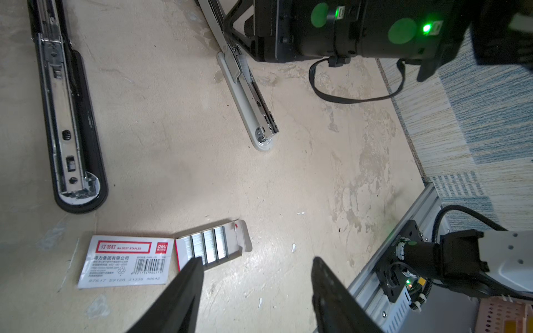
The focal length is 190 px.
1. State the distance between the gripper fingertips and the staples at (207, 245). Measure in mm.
About 139 mm from the staples at (207, 245).
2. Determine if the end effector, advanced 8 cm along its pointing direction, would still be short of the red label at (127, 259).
no
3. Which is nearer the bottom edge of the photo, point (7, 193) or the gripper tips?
The gripper tips are nearer the bottom of the photo than point (7, 193).
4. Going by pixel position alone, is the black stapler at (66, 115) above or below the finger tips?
In the image, the black stapler at (66, 115) is above the finger tips.
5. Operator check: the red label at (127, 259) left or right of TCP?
Easy: left.
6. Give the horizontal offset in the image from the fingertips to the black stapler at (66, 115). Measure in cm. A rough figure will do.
Probably 16 cm left.
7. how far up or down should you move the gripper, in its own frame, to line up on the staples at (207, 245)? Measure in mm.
Go 90 mm down.
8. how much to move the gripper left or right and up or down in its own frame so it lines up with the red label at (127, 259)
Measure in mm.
Move 118 mm left and 67 mm down.
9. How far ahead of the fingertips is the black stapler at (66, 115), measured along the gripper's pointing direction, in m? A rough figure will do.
Roughly 0.10 m ahead of the tips.
